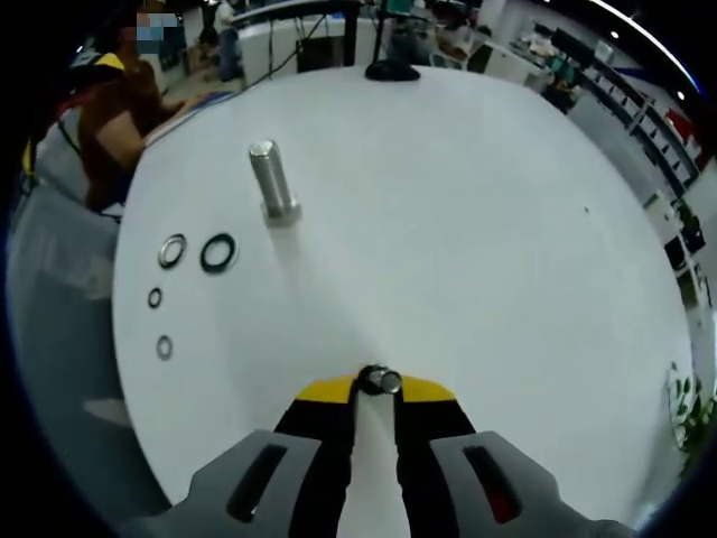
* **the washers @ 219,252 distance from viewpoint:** 159mm
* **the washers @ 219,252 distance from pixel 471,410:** 213mm
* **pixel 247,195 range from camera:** 184mm
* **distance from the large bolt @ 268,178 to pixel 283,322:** 92mm
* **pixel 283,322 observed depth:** 143mm
